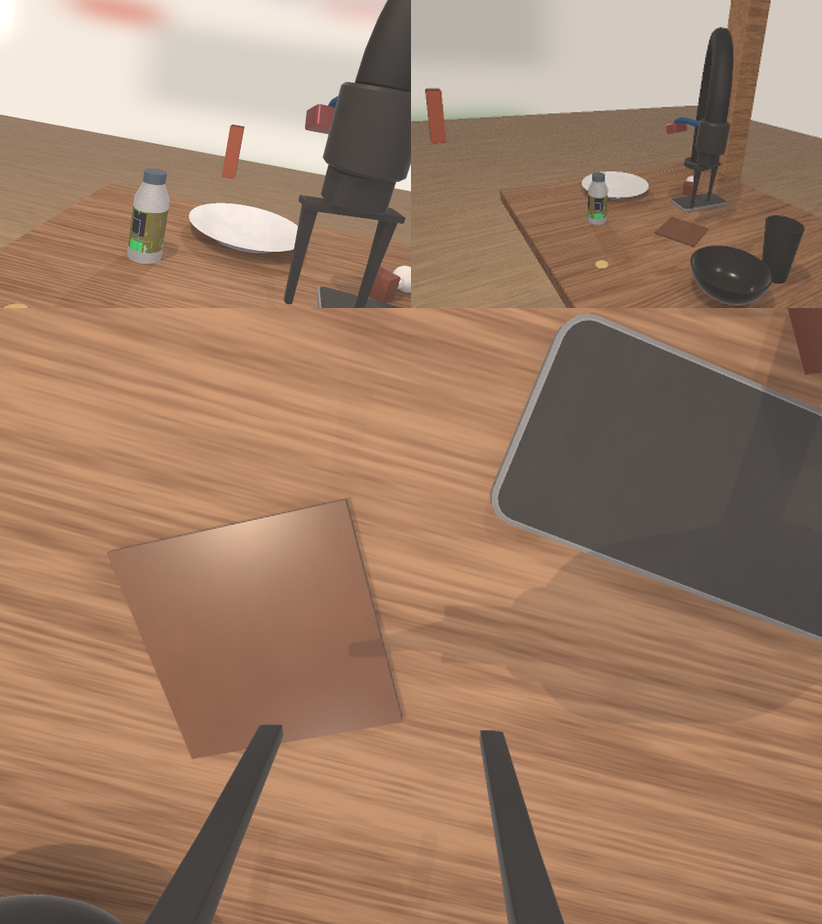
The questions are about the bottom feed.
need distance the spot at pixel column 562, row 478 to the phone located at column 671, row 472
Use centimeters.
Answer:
3.7 centimeters
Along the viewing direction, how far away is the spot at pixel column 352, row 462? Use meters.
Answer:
0.199 meters
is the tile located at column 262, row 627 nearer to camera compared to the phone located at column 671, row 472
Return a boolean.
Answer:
false
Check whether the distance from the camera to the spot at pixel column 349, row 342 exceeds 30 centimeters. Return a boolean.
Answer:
false
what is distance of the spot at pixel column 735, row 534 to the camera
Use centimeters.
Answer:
19.5 centimeters
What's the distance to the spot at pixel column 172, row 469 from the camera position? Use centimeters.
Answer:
20.2 centimeters
